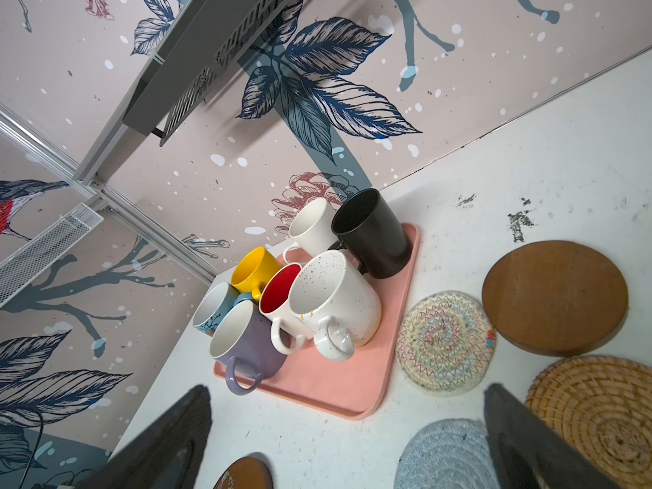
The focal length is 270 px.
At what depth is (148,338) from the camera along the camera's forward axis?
31.09 inches

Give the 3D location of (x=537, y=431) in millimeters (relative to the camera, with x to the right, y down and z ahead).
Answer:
(55, 45, 67)

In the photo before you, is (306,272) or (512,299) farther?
(306,272)

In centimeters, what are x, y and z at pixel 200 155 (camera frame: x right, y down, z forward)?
(-29.7, -20.0, 68.1)

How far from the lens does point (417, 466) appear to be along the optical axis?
0.231 metres

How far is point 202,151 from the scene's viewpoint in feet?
2.201

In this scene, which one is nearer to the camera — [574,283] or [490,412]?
[490,412]

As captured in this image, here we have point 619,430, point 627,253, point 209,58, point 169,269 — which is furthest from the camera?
point 169,269

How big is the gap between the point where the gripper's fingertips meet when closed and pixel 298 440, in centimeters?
28.9

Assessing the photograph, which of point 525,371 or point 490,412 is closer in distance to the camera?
point 490,412

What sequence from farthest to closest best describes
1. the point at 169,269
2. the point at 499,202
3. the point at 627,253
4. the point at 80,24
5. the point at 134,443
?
1. the point at 169,269
2. the point at 80,24
3. the point at 499,202
4. the point at 627,253
5. the point at 134,443

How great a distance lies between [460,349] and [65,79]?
885 mm

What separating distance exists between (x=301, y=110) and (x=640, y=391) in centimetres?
57.8

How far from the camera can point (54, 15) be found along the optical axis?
0.549 meters

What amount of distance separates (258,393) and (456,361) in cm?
30.3

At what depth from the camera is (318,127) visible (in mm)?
569

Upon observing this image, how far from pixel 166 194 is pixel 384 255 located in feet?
2.212

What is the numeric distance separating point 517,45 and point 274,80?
0.418m

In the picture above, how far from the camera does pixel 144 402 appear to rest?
66.7cm

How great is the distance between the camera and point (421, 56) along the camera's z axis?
445 mm

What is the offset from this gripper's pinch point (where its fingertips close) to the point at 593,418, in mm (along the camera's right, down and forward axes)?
(178, 63, 80)

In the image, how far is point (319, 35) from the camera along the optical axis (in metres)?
0.465

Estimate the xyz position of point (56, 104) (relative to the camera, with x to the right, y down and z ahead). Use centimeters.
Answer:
(-60.7, -29.9, 67.1)

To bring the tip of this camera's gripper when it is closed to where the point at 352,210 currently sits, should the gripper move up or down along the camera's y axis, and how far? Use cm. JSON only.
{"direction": "up", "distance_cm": 9.6}

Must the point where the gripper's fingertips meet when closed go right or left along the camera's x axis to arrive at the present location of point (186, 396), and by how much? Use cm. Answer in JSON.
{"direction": "left", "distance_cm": 4.9}

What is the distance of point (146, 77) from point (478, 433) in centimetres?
67.7

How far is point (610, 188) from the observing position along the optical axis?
26.2cm
